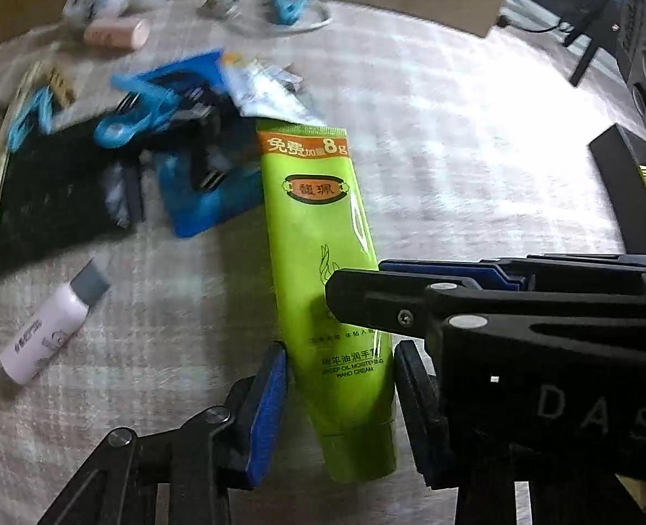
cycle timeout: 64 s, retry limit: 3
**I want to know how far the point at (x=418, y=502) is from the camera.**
14.0 cm

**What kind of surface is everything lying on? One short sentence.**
Everything is lying on a light, checked cloth.

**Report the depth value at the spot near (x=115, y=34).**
16.5 cm

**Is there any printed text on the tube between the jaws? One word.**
Yes

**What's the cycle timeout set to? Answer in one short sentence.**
The cycle timeout is set to 64 s.

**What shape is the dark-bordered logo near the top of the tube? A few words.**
A wide oval

